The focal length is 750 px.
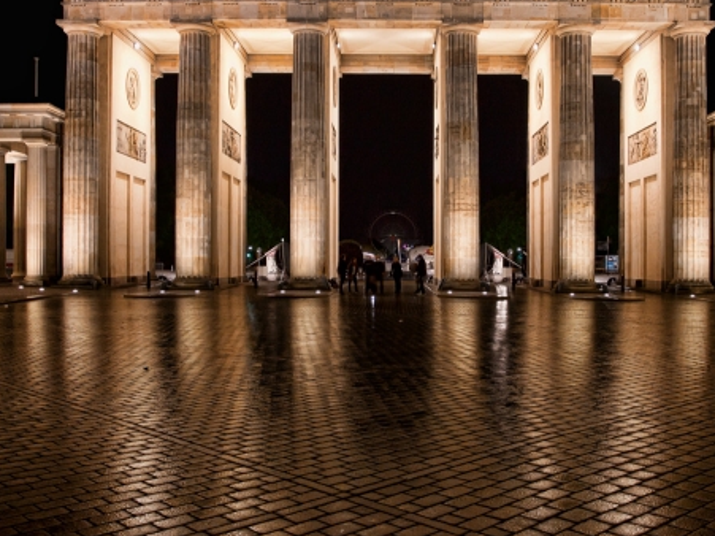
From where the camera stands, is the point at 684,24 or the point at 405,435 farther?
the point at 684,24

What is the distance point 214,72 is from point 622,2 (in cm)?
1814

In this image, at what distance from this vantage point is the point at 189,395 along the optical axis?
28.4 ft

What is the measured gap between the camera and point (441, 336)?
1491 centimetres

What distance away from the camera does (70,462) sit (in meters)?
6.04

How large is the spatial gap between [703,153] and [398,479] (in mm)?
30119

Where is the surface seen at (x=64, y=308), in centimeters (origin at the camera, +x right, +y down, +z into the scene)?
(-851, 111, 2249)

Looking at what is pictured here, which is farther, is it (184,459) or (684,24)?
(684,24)

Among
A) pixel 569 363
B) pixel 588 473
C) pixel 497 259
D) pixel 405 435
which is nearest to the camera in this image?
pixel 588 473

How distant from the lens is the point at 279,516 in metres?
4.79

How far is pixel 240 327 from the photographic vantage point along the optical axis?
54.6ft

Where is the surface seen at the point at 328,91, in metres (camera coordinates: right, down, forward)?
(-1.26, -8.06, 33.67)

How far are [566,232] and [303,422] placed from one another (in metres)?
26.6

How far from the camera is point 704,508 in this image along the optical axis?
486cm

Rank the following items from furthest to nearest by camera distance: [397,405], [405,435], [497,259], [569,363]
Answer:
[497,259] > [569,363] > [397,405] > [405,435]

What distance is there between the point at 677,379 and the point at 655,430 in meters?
3.13

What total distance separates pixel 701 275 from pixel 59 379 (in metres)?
28.5

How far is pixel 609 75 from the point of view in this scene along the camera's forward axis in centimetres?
4064

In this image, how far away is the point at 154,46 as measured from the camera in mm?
37855

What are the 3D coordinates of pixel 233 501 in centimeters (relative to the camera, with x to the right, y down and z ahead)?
(-79, 149, 507)

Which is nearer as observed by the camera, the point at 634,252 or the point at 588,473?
the point at 588,473

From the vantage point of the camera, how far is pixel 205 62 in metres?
32.8

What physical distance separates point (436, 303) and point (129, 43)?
20721 mm
